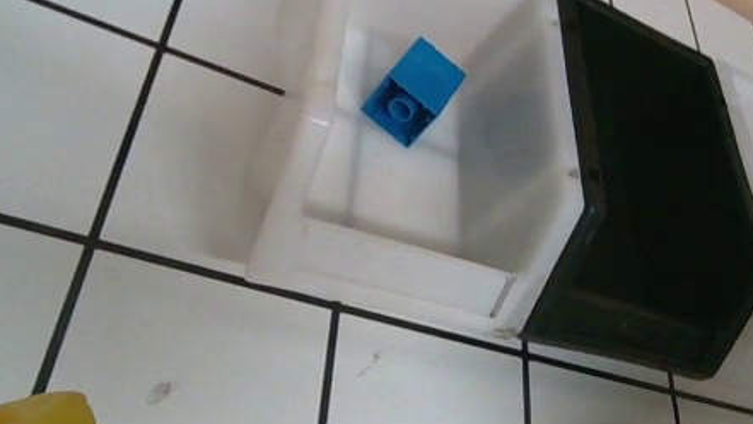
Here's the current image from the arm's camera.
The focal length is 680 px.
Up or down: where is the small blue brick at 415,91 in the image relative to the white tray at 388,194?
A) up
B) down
A
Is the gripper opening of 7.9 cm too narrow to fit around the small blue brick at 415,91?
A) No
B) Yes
A
